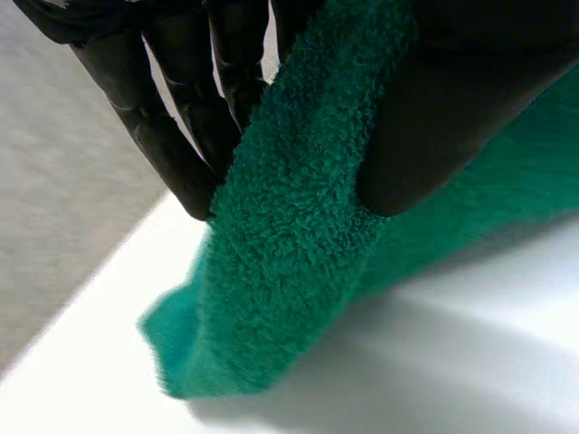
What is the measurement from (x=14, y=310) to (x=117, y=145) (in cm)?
25.1

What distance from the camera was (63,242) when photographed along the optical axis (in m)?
0.472

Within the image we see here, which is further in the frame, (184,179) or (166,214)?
(166,214)

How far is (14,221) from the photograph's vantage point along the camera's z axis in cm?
43.7

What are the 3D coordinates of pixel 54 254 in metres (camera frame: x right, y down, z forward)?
(-0.312, 0.046, 0.466)

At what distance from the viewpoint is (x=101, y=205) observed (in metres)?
0.499

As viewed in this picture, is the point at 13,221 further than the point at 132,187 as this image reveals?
No

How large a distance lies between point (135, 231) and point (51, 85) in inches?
8.56

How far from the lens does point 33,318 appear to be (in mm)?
454

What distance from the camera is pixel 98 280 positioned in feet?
1.551

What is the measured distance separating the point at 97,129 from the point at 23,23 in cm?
14.1

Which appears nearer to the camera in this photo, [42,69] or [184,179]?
[184,179]

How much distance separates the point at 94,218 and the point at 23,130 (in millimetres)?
136

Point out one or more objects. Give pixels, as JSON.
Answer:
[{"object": "towel", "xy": [289, 271]}]

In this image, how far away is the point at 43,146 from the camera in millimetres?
451

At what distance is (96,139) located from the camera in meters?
0.490

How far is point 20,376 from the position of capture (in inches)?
15.91

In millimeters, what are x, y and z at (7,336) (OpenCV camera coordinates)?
(-352, 146, 439)
